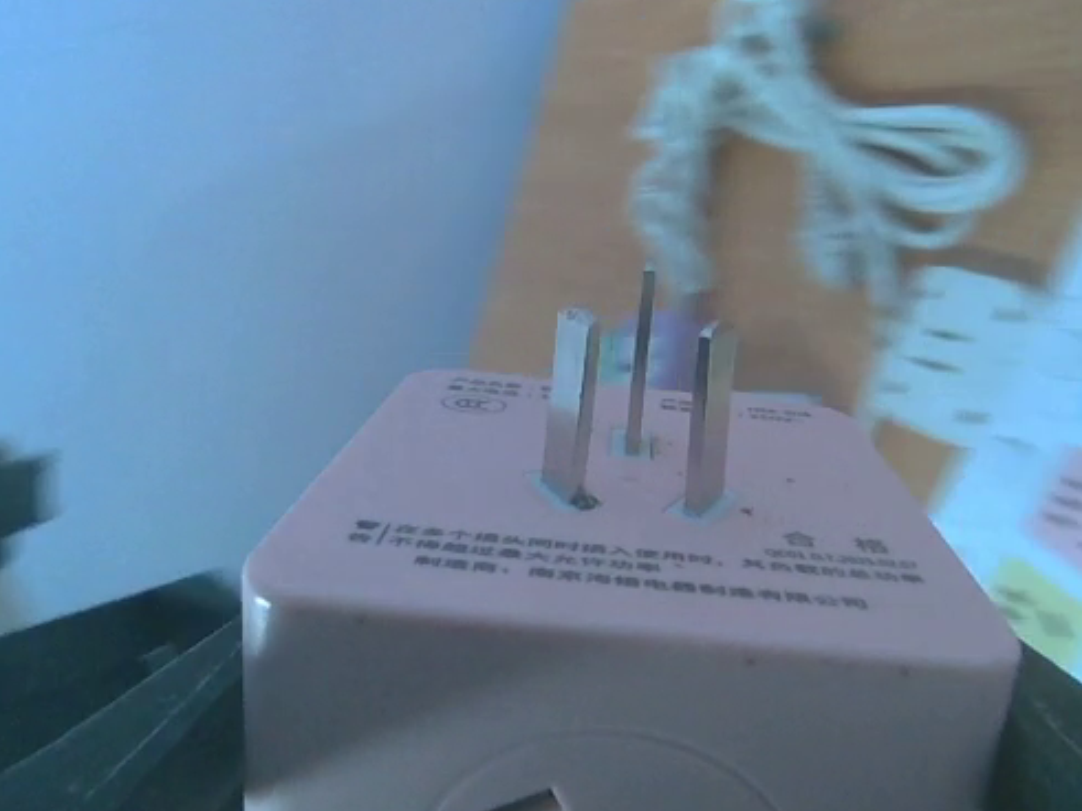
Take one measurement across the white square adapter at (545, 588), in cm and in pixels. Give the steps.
Real size ≈ 5.8 cm
Edges: (245, 588), (979, 588)
Size in the image = 979 - 245 = 734 px
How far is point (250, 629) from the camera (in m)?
0.064
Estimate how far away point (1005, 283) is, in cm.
31.8
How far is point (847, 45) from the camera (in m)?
0.431
